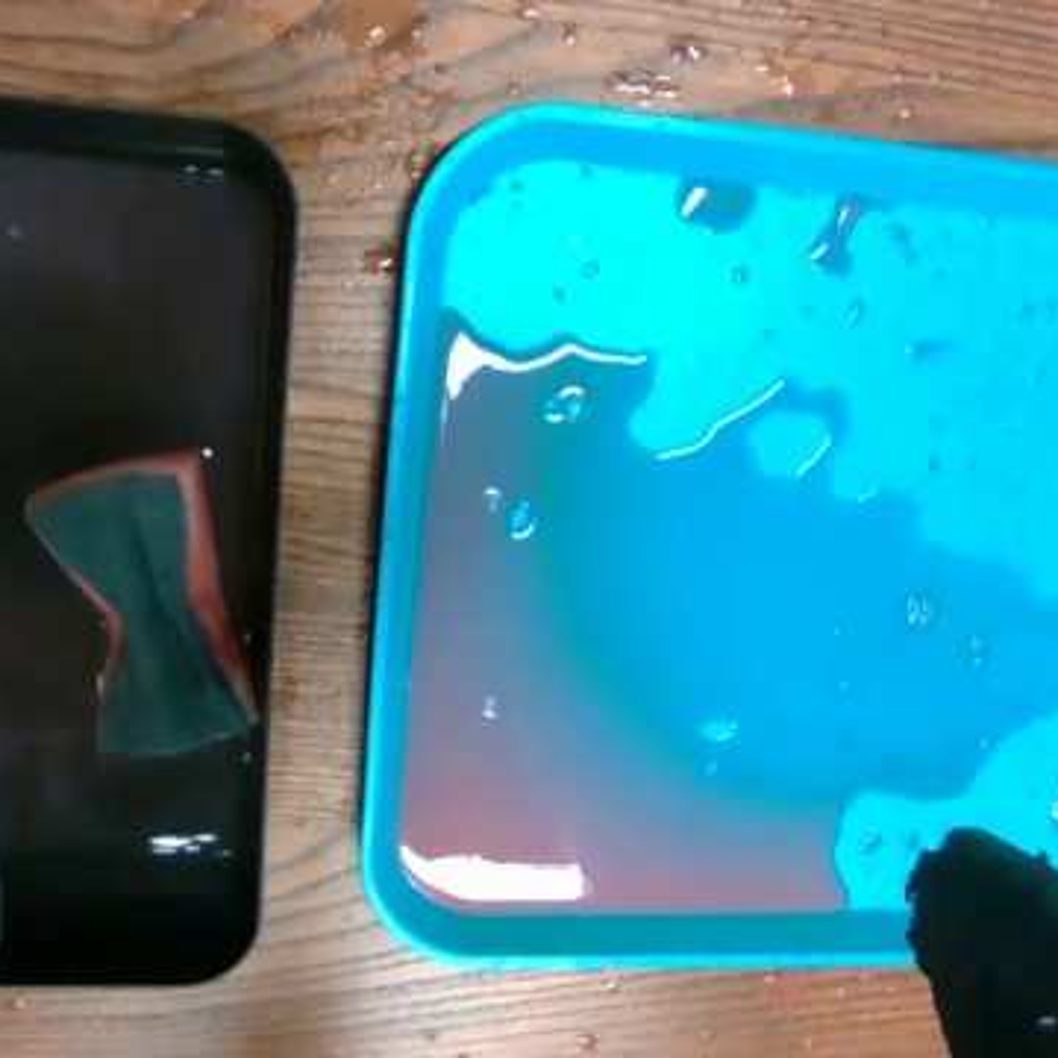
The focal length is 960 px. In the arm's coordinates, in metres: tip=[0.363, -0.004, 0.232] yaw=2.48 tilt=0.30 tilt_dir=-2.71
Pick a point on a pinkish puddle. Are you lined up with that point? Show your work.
Pinkish puddle: pixel (518, 794)
Where the gripper would land: (361, 497)
Offset right in the image ≈ 0.057 m
Offset up in the image ≈ -0.113 m
Image right, in the arm's axes = (cos(yaw), sin(yaw)) = (cos(2.48), sin(2.48)) = (-0.789, 0.614)
Image up, in the arm's axes = (-sin(yaw), cos(yaw)) = (-0.614, -0.789)
Move = offset right * image right + offset up * image up = 0.057 * (-0.789, 0.614) + (-0.113) * (-0.614, -0.789) = (0.024, 0.124) m
Target = tip + move = (0.363, -0.004) + (0.024, 0.124) = (0.387, 0.120) m
Length of the move = sqrt(0.024^2 + 0.124^2) = 0.126 m
Lined up (within 0.02 m)? 0.126 >= 0.02, so no
